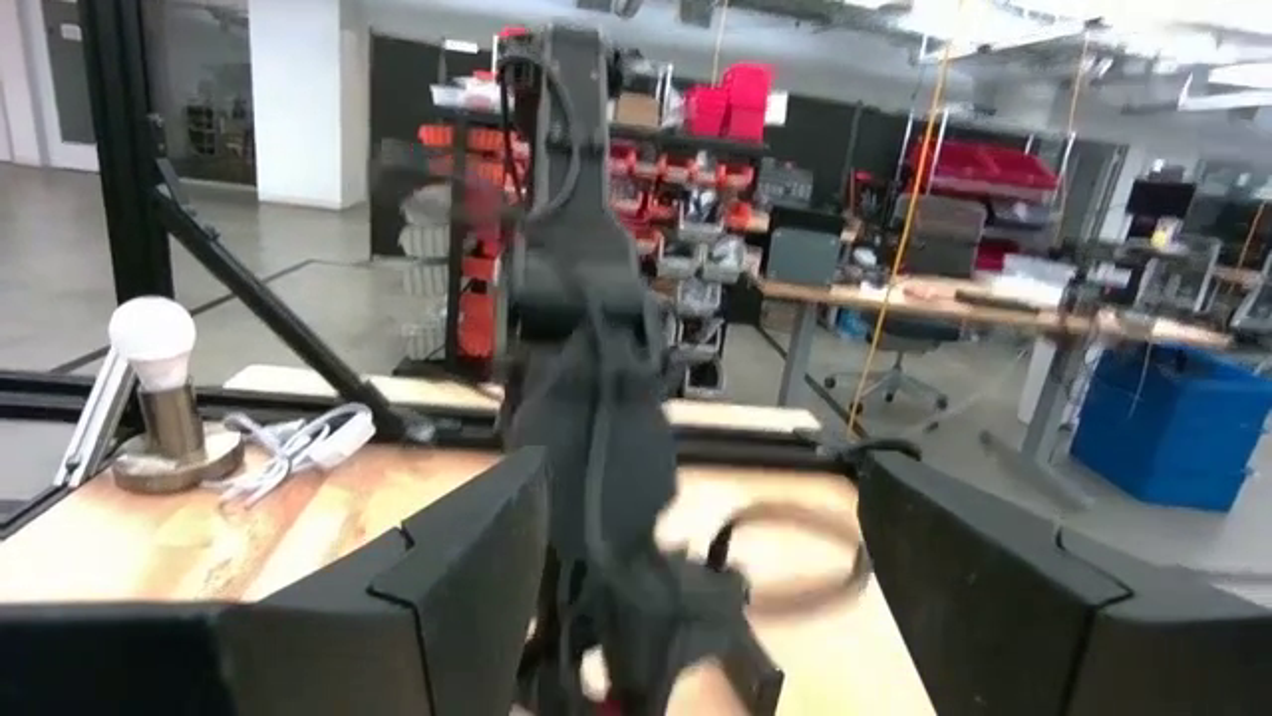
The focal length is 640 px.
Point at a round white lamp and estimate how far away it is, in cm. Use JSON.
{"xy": [187, 454], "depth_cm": 55.5}
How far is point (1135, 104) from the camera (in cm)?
470.2
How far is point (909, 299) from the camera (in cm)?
239.4
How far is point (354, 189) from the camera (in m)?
4.962
